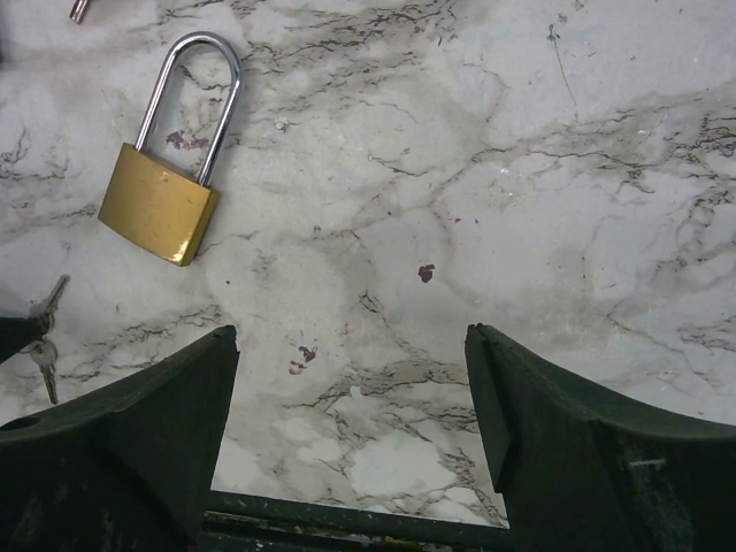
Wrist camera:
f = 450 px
Operator: Rejecting the object shown higher in the frame, which of the key near x=41, y=351 or the brass padlock would be chosen?
Robot: The key.
Operator: Would the brass padlock be cut away before the middle if you cropped the photo bit by bit from its right side?
Robot: No.
Operator: Suppose I mirror this picture across its horizontal axis. Would the key near x=41, y=351 then appear on the left or right?
Robot: Left.
Operator: If the camera pans left, will the brass padlock drift toward the middle of the frame?
Robot: Yes.
Operator: Ranked by vertical place in the image, with rank 1 nearest the top edge, which of the brass padlock or the key near x=41, y=351 has the lower-numbered rank?
Robot: The brass padlock.
